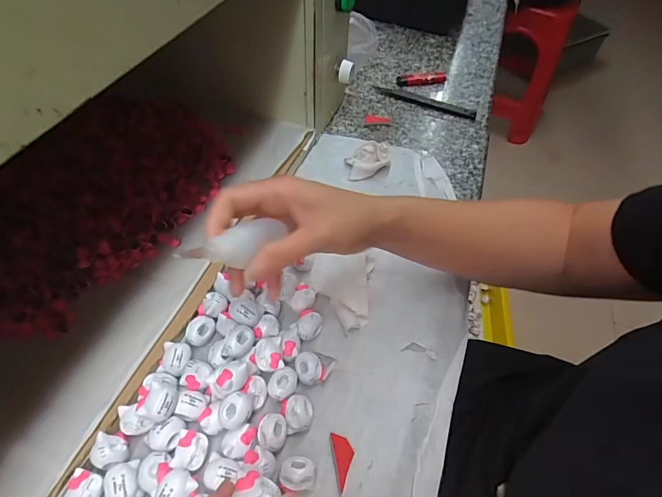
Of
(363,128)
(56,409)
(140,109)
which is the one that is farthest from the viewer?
(363,128)

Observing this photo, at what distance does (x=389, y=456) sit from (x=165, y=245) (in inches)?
10.58

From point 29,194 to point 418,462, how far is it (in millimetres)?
431

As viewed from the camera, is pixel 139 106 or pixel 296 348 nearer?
pixel 296 348

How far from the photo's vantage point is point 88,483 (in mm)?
260

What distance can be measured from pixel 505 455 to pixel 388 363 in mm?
113

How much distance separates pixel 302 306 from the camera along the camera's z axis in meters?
0.350

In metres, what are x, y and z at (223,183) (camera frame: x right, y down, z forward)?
(-0.114, -0.070, 0.430)

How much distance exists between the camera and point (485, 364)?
0.468m

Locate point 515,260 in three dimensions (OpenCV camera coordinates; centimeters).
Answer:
(15.9, 1.0, 33.8)

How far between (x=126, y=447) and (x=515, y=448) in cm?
28.2

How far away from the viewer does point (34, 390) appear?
0.296 meters

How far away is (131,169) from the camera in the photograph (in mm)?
426

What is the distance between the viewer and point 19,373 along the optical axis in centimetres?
30.3

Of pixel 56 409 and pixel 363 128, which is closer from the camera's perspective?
pixel 56 409

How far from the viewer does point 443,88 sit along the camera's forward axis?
64.5 cm

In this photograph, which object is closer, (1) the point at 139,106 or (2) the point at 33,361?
(2) the point at 33,361

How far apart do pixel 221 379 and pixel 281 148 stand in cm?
28.7

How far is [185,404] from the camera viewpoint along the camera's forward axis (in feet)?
0.949

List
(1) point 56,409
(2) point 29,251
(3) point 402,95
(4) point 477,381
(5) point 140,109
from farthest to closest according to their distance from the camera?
(3) point 402,95
(5) point 140,109
(4) point 477,381
(2) point 29,251
(1) point 56,409

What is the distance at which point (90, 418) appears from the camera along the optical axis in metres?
0.282

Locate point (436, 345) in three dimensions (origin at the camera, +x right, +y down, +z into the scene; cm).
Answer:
(9.4, 8.6, 34.7)

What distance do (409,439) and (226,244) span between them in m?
0.203
